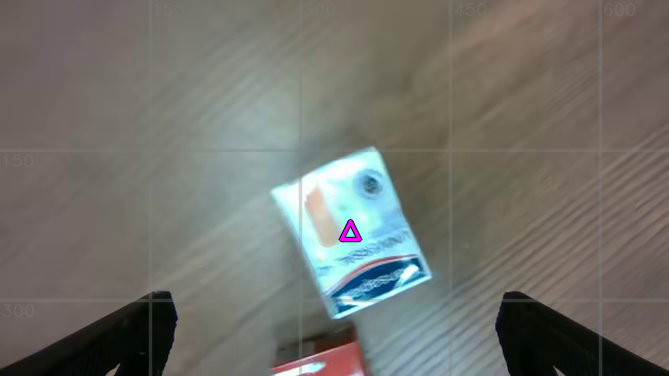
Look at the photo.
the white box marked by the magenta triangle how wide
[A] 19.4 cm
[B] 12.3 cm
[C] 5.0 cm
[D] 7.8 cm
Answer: [D]
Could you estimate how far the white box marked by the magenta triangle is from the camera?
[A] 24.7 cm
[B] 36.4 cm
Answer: [A]
